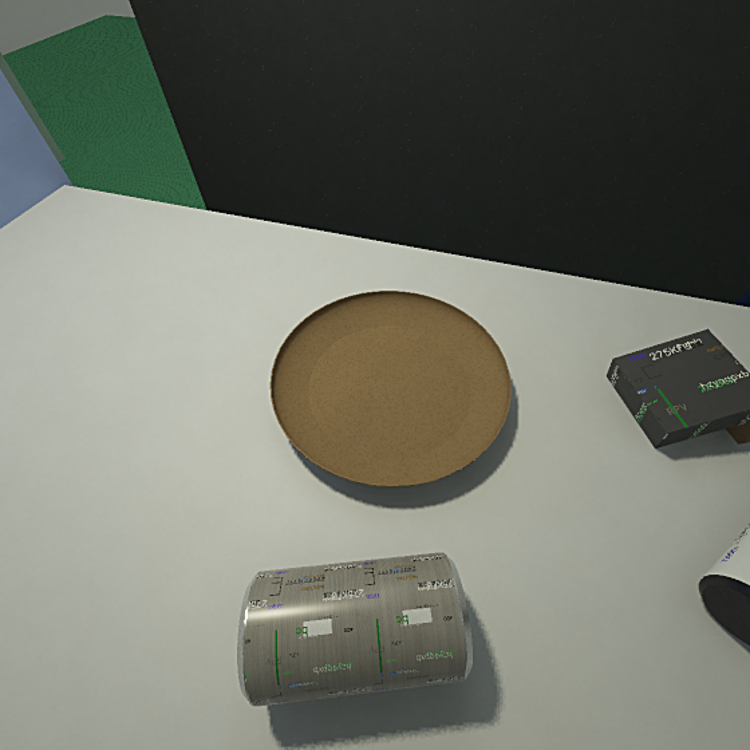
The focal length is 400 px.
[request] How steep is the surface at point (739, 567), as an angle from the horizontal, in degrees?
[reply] roughly 56°
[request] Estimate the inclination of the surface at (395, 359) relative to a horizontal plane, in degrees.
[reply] roughly 0°
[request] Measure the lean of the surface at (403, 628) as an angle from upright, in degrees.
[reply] roughly 76°
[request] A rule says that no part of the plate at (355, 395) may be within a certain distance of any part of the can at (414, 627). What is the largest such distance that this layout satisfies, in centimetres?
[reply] roughly 5.0cm
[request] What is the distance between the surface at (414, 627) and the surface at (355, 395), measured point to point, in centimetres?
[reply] roughly 19.9cm
